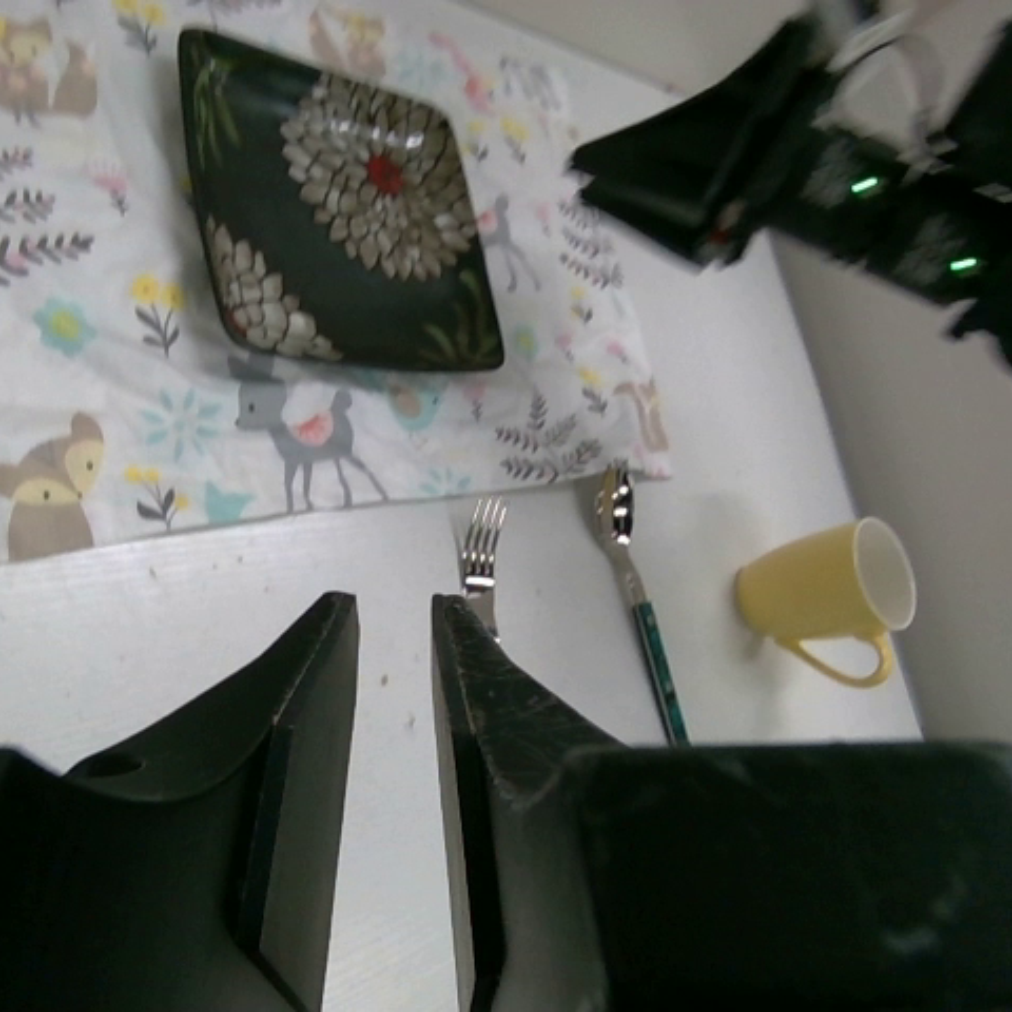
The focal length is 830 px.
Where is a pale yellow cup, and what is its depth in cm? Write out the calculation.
Pixel: (844, 580)
Opposite edges: (772, 638), (913, 582)
Span in the image = sqrt((913 - 772)**2 + (638 - 582)**2) = 152 px
True span ~ 10.4 cm
Depth = focal length * true span / span in the image = 830 * 10.4 / 152 = 56.8 cm
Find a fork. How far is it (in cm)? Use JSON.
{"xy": [488, 517], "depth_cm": 50.3}
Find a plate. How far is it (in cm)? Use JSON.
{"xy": [327, 184], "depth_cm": 48.7}
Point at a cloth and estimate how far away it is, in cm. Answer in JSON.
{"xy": [5, 378], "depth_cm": 35.5}
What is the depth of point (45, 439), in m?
0.358
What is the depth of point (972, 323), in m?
0.370
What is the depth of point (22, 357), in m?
0.362
